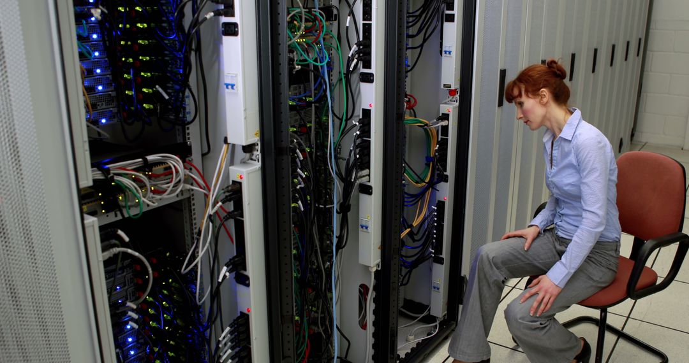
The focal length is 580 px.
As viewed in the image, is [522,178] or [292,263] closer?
[292,263]

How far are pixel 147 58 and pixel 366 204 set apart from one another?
969mm

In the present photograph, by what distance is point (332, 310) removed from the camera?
2.46 metres

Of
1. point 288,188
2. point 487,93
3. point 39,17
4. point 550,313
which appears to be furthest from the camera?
point 487,93

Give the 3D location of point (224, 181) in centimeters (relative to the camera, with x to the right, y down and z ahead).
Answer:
(-40, 0, 191)

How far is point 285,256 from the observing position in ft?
6.05

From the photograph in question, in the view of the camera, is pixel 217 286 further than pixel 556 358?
No

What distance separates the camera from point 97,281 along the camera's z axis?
130 cm

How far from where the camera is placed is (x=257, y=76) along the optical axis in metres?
1.68

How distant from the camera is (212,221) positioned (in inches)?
71.0

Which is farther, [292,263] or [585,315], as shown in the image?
[585,315]

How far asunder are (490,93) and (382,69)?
90cm

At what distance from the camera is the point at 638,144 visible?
657 centimetres

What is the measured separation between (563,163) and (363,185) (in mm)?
752

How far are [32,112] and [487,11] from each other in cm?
209

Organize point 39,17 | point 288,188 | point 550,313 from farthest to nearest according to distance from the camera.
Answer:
point 550,313
point 288,188
point 39,17

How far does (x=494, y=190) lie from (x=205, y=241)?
165 cm

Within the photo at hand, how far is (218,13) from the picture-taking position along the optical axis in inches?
63.7

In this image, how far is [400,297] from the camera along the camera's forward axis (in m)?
3.16

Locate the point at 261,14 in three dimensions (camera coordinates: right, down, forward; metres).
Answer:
(-0.23, -0.47, 1.63)

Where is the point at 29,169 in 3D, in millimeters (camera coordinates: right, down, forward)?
(-608, -23, 1109)

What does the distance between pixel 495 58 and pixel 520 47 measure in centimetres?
28

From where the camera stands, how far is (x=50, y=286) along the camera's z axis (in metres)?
1.19
